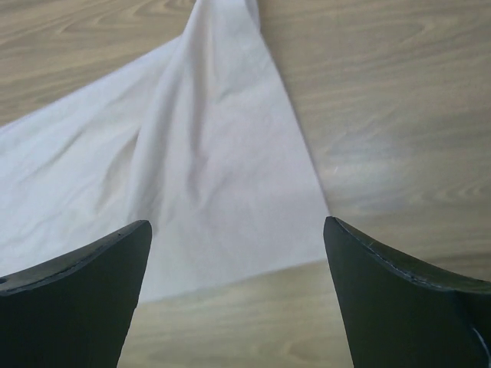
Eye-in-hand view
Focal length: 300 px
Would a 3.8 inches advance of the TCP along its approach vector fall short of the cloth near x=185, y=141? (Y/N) Y.
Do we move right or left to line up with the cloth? left
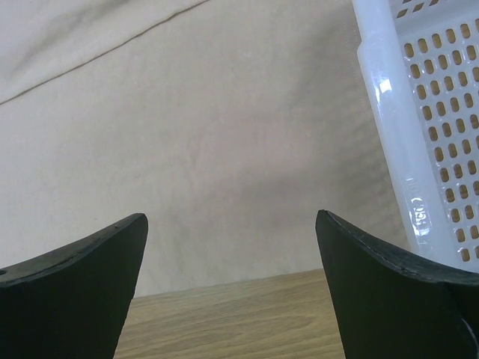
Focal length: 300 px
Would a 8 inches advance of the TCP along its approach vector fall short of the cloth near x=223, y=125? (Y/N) N.
